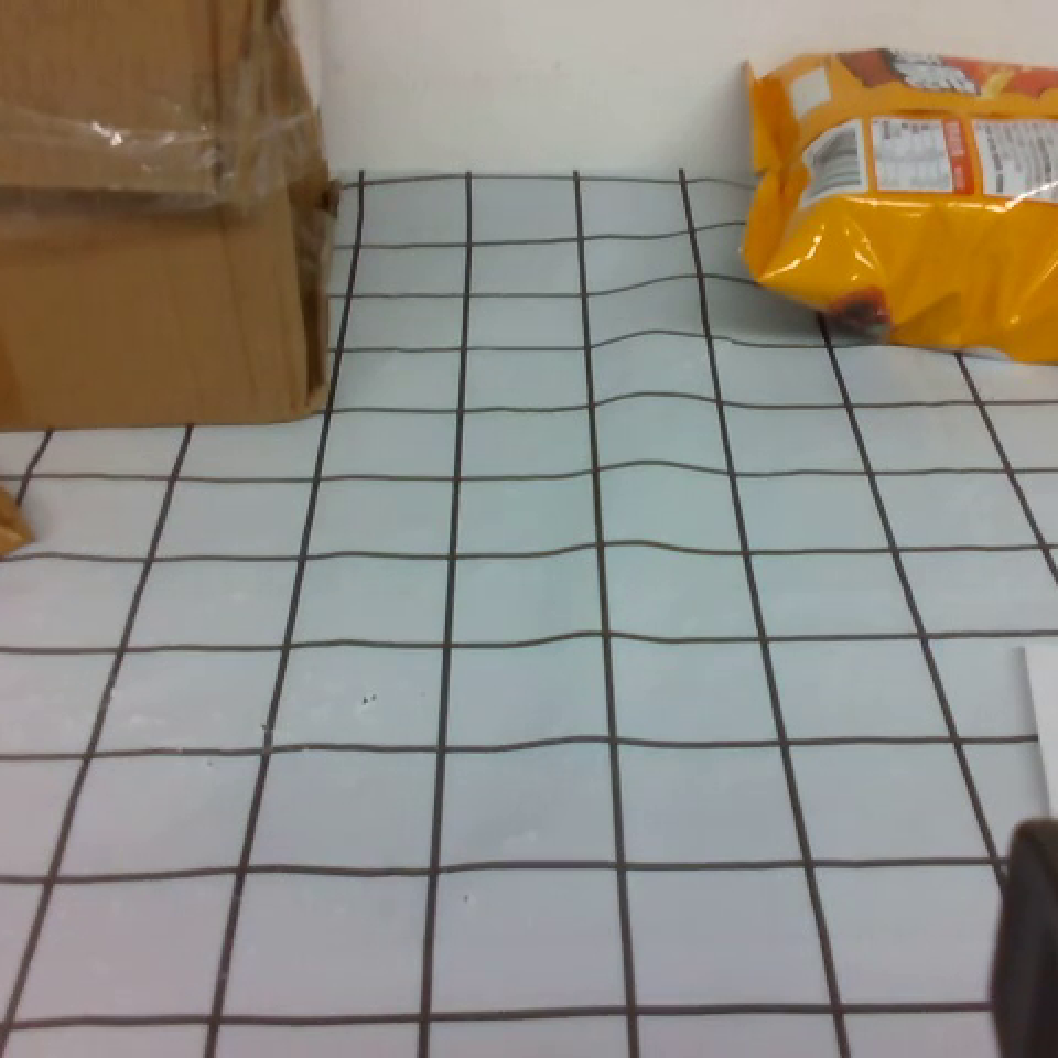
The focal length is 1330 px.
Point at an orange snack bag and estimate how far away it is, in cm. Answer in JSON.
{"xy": [953, 203], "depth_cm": 46.9}
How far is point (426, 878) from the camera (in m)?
0.35
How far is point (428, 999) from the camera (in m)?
0.32
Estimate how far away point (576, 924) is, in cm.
33.9
